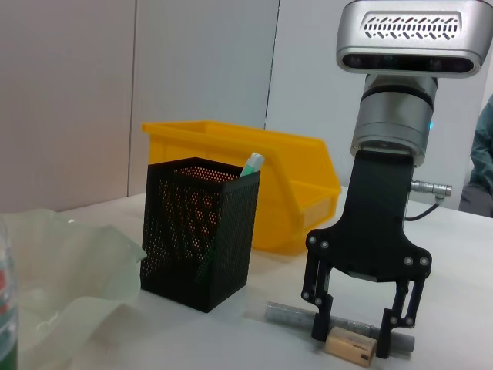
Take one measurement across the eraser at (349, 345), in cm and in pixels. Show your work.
True size: about 3.3 cm
Edge pixels: (327, 338), (373, 354)
Apparent size = sqrt((373 - 327)^2 + (354 - 338)^2) = 49 px
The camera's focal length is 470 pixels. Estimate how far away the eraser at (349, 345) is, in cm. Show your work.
Depth = focal length * true size / apparent size = 470 * 3.3 / 49 = 31.7 cm
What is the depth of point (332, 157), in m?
0.962
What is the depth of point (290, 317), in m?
0.372
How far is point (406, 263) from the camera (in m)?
0.318
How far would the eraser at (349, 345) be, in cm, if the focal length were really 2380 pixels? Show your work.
Depth = focal length * true size / apparent size = 2380 * 3.3 / 49 = 160.3 cm
